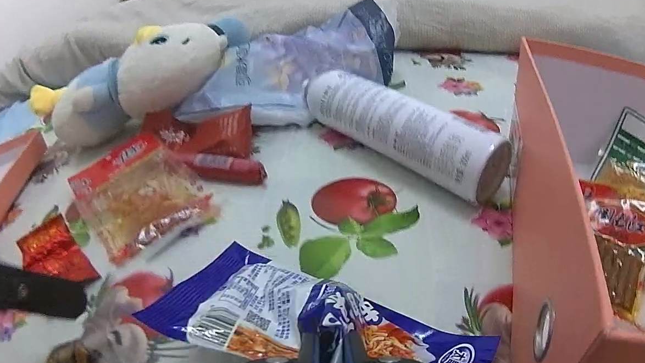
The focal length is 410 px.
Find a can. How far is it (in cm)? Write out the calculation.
Location: (404, 135)
Opposite edges: (391, 159), (420, 101)
Span in pixels = √((420 − 391)² + (159 − 101)²) = 65 px
Actual span ≈ 5.4 cm
Distance from the camera = focal length × actual span ÷ span in pixels = 410 × 5.4 ÷ 65 = 34.1 cm
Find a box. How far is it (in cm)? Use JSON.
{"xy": [563, 245], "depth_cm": 13.6}
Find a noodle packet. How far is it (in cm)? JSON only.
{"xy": [266, 311], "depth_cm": 17.2}
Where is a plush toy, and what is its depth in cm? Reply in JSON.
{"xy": [145, 75], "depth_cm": 37.0}
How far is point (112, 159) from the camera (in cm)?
37.4
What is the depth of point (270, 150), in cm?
39.3
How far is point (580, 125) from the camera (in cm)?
31.6
